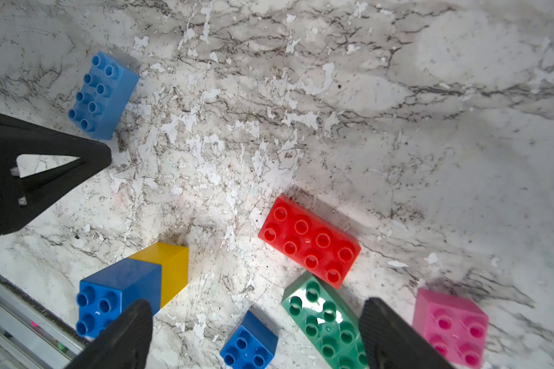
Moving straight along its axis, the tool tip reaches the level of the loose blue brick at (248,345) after 0.05 m.
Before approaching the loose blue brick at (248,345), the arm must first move 0.00 m to the left and 0.10 m down.
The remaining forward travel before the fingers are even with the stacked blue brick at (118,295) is 0.04 m.
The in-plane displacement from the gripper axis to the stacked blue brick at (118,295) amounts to 0.08 m to the left and 0.04 m down.
